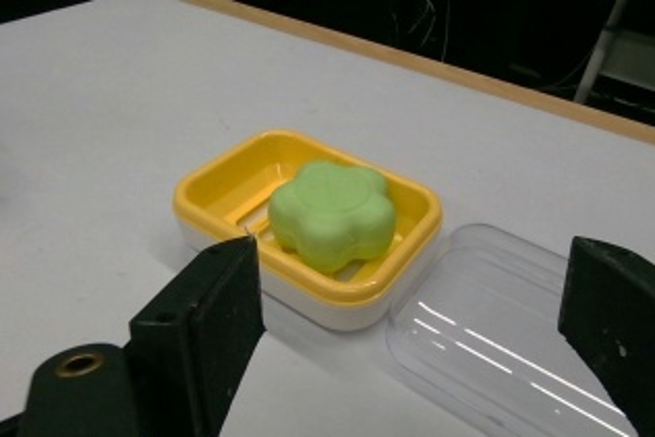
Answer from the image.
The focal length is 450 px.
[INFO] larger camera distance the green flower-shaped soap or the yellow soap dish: the yellow soap dish
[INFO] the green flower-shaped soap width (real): 6.2 centimetres
